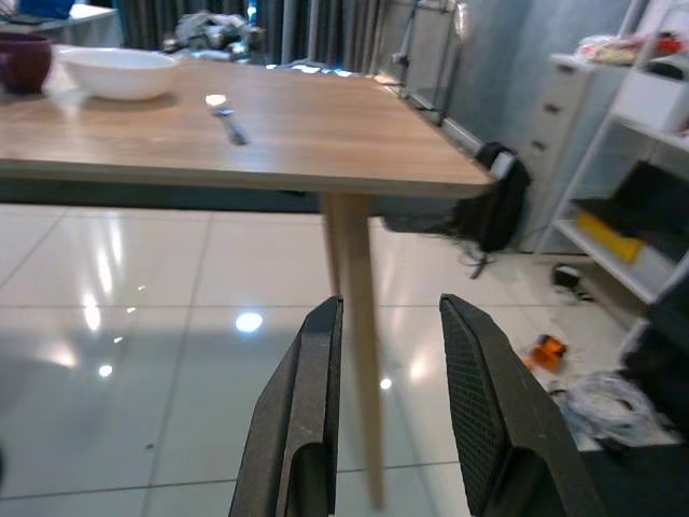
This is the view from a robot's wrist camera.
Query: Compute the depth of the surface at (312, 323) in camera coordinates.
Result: roughly 3.6 in
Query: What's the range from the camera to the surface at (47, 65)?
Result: roughly 21.7 in
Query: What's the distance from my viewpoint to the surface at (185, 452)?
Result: roughly 34.3 in
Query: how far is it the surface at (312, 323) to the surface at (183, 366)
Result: roughly 41.9 in
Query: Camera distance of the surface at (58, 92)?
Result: roughly 22.7 in
